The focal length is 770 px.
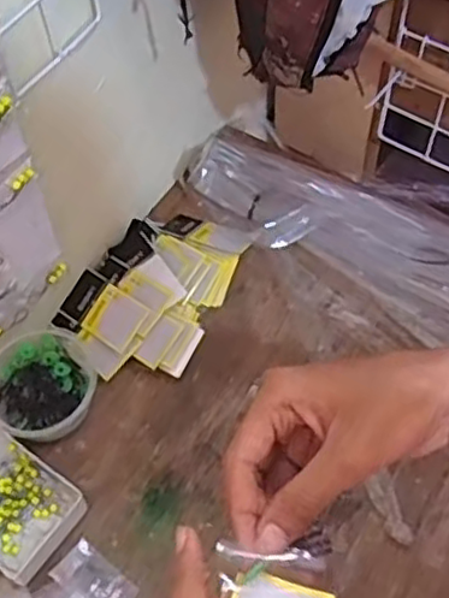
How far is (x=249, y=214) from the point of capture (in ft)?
2.647

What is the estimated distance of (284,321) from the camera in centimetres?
76.7

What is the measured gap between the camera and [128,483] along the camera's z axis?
69.4 centimetres

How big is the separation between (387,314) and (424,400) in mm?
390

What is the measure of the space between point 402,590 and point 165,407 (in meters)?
0.250

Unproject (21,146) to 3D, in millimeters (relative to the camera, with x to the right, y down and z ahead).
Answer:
(-148, -111, 548)

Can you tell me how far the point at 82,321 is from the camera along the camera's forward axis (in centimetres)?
75.4

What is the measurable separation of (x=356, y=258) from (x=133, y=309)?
0.229m

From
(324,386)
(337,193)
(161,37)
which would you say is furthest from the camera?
(337,193)

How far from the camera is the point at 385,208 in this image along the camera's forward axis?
0.759m

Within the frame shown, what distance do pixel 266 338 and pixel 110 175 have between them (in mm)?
221

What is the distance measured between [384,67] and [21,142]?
400mm

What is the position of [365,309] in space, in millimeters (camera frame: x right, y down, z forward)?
(137, 9, 763)

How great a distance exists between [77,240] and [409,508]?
15.14 inches

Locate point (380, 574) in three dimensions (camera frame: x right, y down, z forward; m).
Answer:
(0.126, 0.220, 0.654)

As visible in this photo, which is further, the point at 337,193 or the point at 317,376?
the point at 337,193

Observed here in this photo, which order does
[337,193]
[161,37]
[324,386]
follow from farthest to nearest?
[337,193], [161,37], [324,386]

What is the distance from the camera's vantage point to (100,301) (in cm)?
75.5

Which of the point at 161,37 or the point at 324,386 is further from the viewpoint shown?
the point at 161,37

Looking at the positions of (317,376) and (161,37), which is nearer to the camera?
(317,376)

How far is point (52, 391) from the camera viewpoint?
688mm

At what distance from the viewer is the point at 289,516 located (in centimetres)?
37.3

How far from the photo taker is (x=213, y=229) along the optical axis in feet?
2.651
